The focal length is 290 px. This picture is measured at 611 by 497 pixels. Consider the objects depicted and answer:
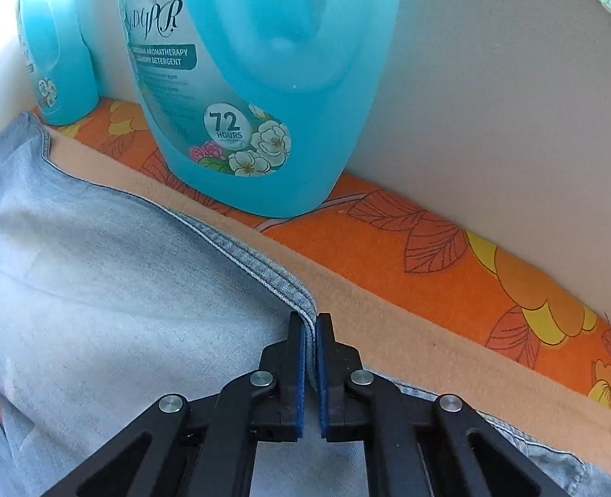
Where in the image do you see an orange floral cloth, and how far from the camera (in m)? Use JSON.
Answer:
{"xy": [467, 252], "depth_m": 0.175}

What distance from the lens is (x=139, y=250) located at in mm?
153

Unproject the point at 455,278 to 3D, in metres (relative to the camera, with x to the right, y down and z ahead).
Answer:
(0.094, 0.019, 0.163)

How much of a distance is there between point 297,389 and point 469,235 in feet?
0.55

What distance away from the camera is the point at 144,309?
135 mm

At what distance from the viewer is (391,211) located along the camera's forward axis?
0.621 feet

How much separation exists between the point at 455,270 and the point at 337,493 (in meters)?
0.14

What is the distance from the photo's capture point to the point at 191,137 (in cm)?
15.2

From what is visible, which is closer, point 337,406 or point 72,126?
point 337,406

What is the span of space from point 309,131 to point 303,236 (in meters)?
0.06

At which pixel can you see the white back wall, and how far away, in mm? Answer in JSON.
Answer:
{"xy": [513, 116], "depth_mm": 108}

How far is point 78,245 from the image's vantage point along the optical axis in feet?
0.49

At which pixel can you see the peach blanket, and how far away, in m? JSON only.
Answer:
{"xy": [420, 327], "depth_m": 0.143}

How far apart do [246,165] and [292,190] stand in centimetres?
3.0

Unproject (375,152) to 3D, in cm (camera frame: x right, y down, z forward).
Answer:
(4.5, -6.1, 17.5)

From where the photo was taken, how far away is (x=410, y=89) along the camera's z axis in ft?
0.43

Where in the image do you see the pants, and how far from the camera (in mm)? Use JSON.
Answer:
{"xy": [116, 290], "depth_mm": 140}

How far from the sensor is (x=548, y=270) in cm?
15.4

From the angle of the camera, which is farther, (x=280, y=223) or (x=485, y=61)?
(x=280, y=223)

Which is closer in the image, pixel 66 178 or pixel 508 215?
pixel 508 215

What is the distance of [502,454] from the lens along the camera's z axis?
44mm
